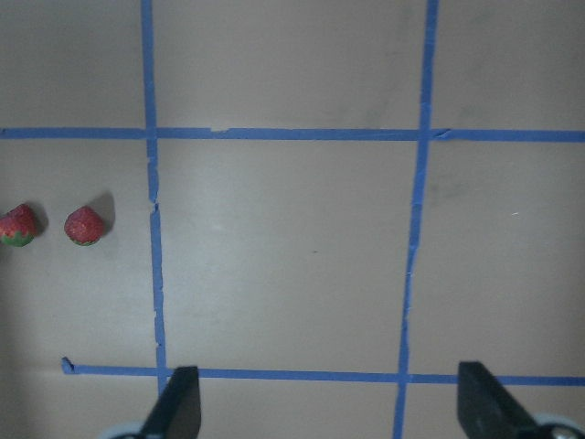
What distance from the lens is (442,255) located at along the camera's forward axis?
39.8 centimetres

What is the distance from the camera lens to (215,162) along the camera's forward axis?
1.272 ft

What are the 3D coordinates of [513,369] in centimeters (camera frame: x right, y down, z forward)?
(21.7, 14.7, 41.9)

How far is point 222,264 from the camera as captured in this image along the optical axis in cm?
40.7

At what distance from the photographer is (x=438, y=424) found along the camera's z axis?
0.434 meters

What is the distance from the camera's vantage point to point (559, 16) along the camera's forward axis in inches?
13.94

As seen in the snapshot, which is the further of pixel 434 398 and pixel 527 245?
pixel 434 398

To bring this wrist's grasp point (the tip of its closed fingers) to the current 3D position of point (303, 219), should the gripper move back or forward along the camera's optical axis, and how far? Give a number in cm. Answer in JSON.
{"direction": "forward", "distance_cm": 23.5}

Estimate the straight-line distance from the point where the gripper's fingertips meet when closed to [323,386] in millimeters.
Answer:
291

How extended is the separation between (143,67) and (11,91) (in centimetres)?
12.4

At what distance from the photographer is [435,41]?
36.2 centimetres

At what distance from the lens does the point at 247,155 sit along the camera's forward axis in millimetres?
386

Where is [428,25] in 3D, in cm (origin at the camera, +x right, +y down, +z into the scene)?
(11.4, -16.6, 35.9)

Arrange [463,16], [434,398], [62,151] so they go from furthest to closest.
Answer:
[434,398], [62,151], [463,16]

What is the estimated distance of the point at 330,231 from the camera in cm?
39.7

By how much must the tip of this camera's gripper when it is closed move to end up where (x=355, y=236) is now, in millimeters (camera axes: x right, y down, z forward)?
(45, -43, 237)

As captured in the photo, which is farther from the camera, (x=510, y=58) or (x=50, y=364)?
(x=50, y=364)

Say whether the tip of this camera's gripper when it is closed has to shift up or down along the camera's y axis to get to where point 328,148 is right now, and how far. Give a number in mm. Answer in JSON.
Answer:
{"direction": "up", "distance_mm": 123}

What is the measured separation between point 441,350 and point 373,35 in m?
0.301

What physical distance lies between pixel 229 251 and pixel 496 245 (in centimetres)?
25.0

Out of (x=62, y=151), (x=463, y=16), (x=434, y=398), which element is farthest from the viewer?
(x=434, y=398)

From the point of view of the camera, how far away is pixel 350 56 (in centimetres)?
36.6

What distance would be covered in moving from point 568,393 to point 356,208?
0.938ft

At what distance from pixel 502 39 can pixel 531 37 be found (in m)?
0.025

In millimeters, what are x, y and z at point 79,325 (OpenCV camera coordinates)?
(-213, 104, 422)

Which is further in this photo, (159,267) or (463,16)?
(159,267)

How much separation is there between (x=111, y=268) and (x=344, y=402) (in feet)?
0.877
